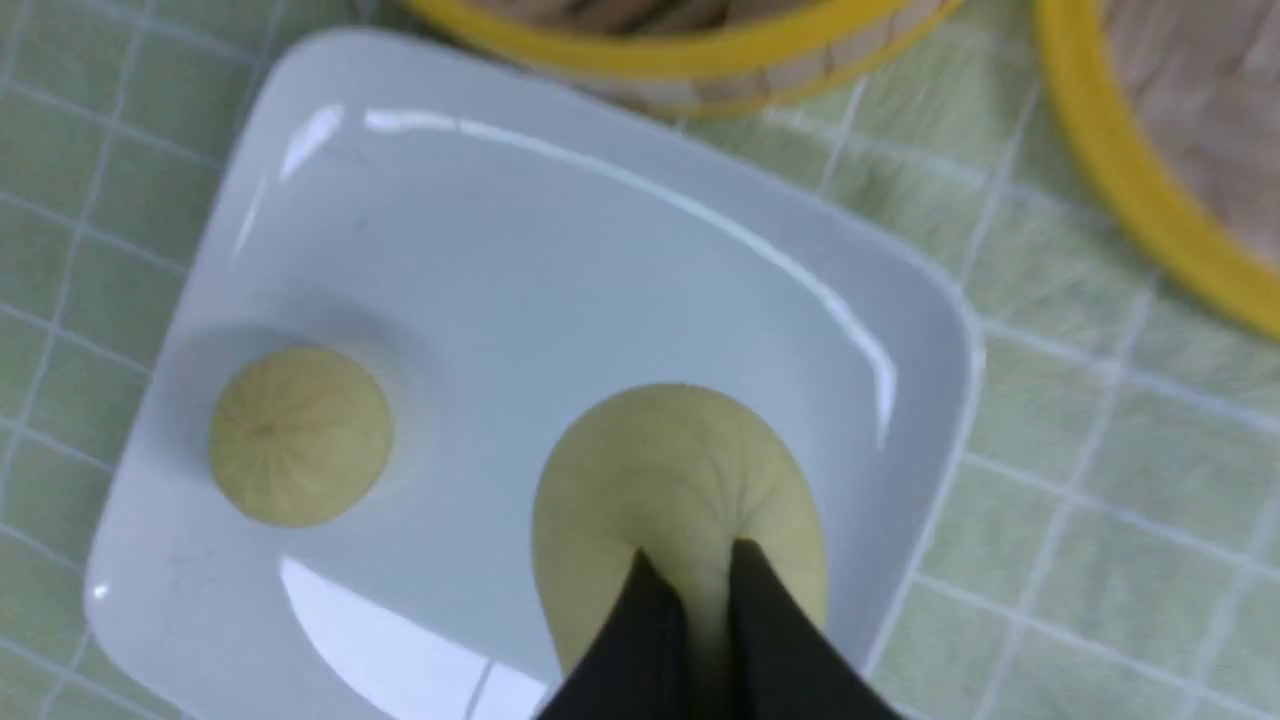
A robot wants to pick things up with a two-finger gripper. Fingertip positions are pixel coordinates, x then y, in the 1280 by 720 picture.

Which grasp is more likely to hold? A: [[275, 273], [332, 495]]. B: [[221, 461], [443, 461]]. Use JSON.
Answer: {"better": "B", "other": "finger_hits_object"}

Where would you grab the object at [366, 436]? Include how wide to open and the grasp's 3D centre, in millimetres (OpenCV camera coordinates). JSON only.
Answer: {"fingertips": [[318, 315], [339, 551]], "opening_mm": 77, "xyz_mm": [-107, 18, 295]}

